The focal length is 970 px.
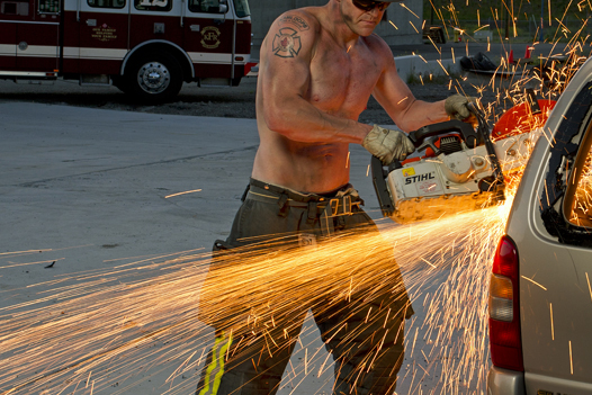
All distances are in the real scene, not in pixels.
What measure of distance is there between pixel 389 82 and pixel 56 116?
1226cm

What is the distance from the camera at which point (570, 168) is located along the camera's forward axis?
2.52m

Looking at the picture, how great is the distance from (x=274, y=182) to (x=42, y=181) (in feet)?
20.3

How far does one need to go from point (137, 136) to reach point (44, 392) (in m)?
8.98

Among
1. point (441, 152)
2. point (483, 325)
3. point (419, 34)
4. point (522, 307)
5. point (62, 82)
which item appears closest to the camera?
point (522, 307)

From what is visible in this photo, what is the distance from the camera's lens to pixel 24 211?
7566 millimetres

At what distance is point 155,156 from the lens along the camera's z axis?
10833 mm

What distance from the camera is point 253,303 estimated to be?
133 inches

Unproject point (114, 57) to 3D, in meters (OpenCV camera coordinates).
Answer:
(-3.28, -2.52, 17.71)

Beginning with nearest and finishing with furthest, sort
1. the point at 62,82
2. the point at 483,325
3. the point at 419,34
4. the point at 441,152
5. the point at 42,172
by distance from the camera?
the point at 441,152 < the point at 483,325 < the point at 42,172 < the point at 62,82 < the point at 419,34

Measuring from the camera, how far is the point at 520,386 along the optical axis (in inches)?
99.0

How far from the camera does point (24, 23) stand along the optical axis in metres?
17.3

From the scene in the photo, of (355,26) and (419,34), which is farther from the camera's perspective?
(419,34)

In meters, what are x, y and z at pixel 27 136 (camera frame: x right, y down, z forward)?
(-3.41, -0.77, 12.50)

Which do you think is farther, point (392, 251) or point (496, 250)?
point (392, 251)

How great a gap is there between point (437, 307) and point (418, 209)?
2300 mm

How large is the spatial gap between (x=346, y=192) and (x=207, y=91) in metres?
18.6

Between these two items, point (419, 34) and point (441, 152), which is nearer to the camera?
point (441, 152)

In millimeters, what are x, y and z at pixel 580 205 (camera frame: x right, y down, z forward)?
(829, 23, 2800)

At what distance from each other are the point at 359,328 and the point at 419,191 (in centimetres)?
48

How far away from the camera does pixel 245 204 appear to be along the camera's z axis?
3194mm

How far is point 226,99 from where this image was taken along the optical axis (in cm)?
1944

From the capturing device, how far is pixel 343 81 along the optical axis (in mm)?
3262
